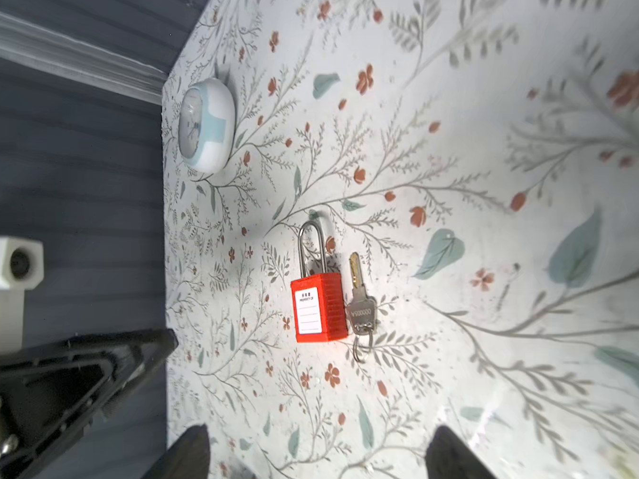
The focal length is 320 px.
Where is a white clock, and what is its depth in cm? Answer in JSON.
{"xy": [207, 107], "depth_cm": 34.6}
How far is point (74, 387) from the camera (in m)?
0.191
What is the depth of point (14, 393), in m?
0.170
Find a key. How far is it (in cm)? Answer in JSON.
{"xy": [362, 307], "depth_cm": 21.7}
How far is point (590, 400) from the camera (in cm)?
12.7
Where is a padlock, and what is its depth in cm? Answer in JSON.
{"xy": [321, 325], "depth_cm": 22.3}
